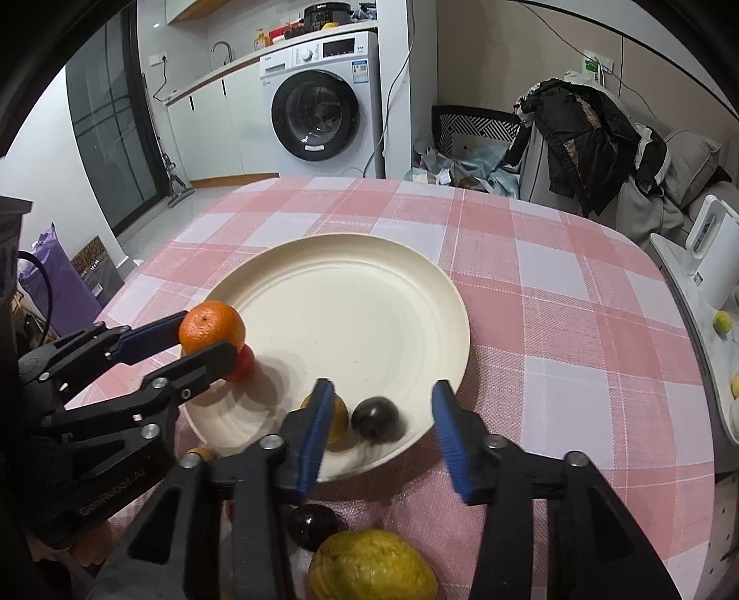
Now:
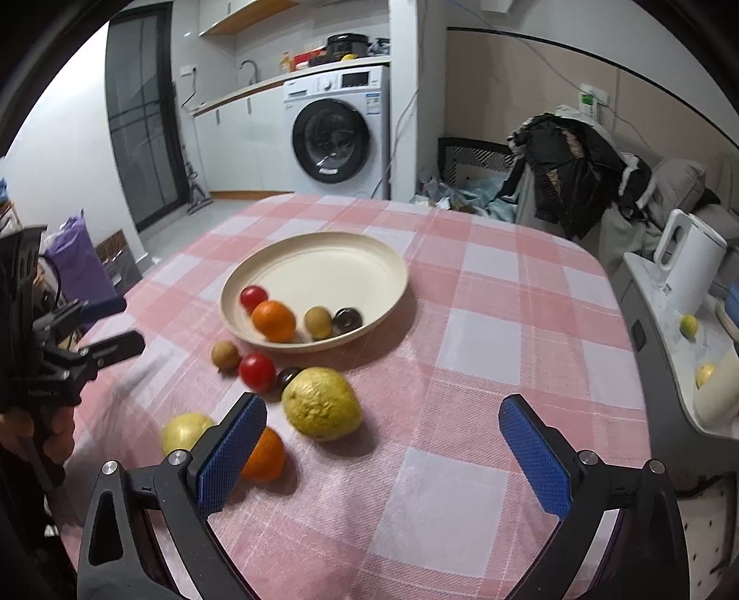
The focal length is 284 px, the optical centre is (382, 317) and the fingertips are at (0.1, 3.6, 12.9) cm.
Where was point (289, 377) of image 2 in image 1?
[315, 521]
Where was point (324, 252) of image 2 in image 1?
[328, 266]
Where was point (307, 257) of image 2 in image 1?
[304, 274]
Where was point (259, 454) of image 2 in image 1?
out of view
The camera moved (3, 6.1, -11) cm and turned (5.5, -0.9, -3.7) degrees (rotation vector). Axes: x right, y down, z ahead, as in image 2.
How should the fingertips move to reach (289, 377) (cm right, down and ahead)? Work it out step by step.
Same point in image 1: (315, 521)
Lens distortion: too large to triangulate
Depth ≈ 20.2 cm
Right of the camera ≈ -7.0 cm
Down from the camera ≈ 4.5 cm
Offset = (right, down, depth) - fingertips = (-7.0, 4.5, 20.2) - (0.1, 3.6, 12.9) = (-7.1, 0.9, 7.3) cm
Would closing now pinch that exact spot? no
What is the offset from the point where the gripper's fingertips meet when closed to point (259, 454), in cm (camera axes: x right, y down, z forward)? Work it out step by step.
Same point in image 1: out of view, so can't triangulate
Depth ≈ 14.6 cm
Right of the camera ≈ -7.4 cm
Down from the camera ≈ 8.3 cm
Offset = (right, down, depth) - fingertips = (-7.4, 8.3, 14.6) - (0.1, 3.6, 12.9) = (-7.5, 4.7, 1.7) cm
Would closing now pinch that exact spot? no
